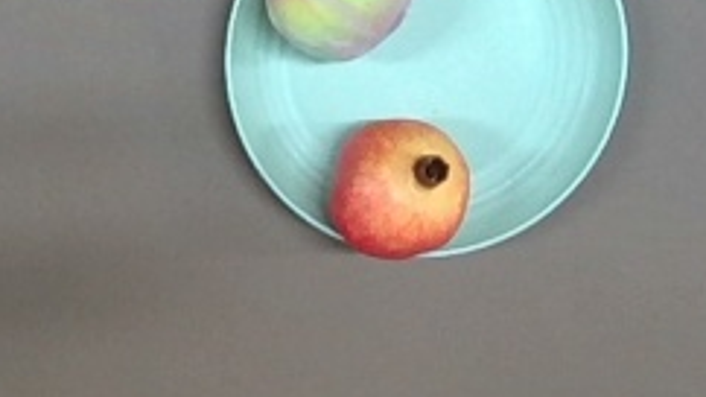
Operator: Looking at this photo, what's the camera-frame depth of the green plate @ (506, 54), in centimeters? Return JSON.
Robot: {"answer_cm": 64.5}
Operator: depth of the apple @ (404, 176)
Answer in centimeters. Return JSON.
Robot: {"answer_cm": 59.0}
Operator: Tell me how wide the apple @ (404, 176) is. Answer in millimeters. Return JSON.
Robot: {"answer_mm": 73}
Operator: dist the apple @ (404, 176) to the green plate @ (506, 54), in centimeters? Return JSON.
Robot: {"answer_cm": 10.9}
